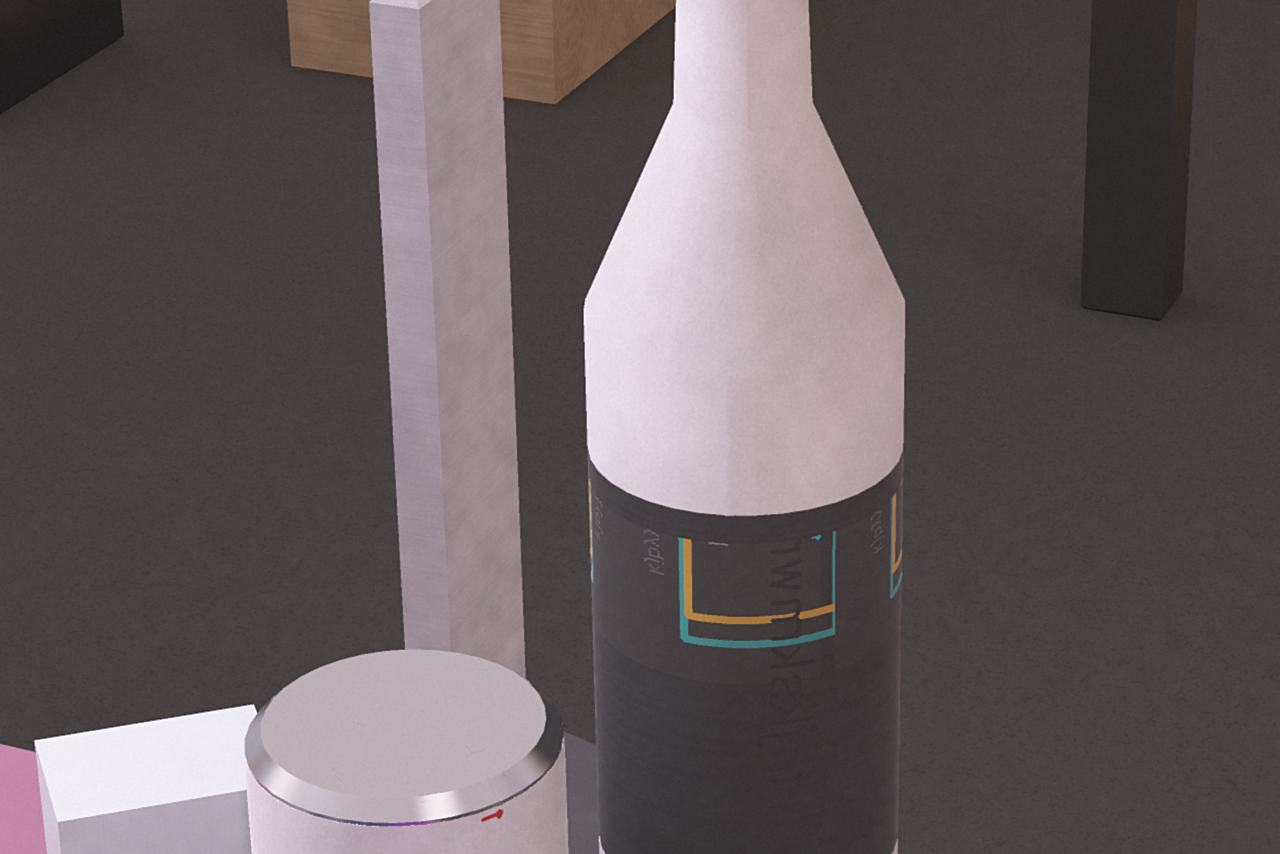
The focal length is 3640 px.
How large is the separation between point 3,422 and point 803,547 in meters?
2.401

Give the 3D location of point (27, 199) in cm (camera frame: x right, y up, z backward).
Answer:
(-60.9, 22.6, -362.4)

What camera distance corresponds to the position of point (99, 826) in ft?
2.963

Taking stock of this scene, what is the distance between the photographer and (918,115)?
12.396 ft

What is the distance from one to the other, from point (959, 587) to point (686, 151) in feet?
6.801

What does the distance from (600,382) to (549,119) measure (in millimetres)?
2954

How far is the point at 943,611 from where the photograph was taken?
9.337 ft

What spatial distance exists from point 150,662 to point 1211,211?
4.108 ft

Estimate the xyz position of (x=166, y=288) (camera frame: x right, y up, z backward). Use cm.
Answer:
(-44.5, 13.0, -342.4)

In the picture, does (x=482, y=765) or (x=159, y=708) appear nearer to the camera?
(x=482, y=765)

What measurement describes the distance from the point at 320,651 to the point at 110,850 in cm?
190.7

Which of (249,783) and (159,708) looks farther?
(159,708)

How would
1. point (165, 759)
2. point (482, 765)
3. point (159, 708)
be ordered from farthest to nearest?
1. point (159, 708)
2. point (165, 759)
3. point (482, 765)

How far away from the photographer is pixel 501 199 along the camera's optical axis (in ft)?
7.006

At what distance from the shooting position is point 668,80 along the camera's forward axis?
152.83 inches

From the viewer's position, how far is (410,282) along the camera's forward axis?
207.4cm

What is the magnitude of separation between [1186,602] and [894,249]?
717 mm

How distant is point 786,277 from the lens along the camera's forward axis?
32.58 inches

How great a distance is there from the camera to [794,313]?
82.8 cm

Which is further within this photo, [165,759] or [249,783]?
[165,759]

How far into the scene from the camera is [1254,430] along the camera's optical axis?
122.66 inches

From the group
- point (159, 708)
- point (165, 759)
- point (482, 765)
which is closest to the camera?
point (482, 765)

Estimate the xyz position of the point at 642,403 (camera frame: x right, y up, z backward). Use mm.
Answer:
(1, 5, -841)
